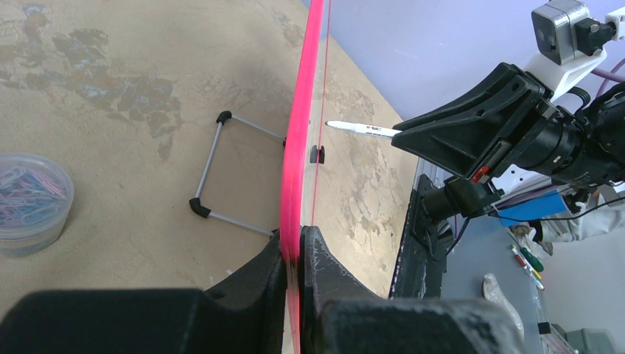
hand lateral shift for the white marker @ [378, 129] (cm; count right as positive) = 7.0
